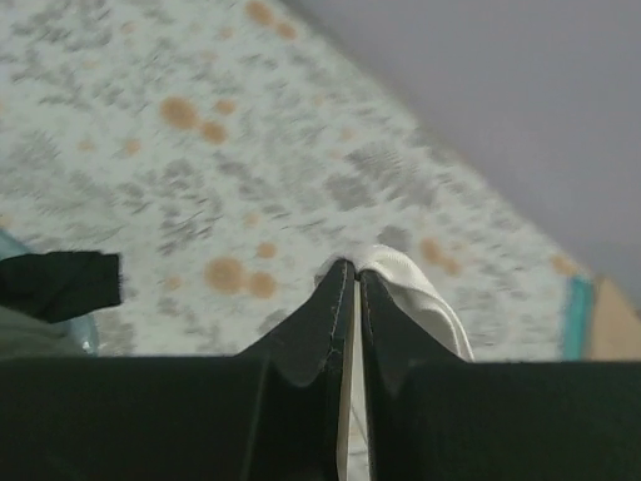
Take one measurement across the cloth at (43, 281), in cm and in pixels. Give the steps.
Real size: about 4.4 cm
Edge pixels: (43, 255), (45, 321)
Size in pixels = sqrt((45 - 43)^2 + (321 - 255)^2) = 66 px
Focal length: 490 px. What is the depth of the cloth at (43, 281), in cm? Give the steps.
Depth = focal length * real size / size in pixels = 490 * 4.4 / 66 = 32.7 cm
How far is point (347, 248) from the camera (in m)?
0.585
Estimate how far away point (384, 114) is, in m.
0.701
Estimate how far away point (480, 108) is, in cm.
72.1
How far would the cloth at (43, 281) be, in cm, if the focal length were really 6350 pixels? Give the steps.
Depth = focal length * real size / size in pixels = 6350 * 4.4 / 66 = 423.3 cm
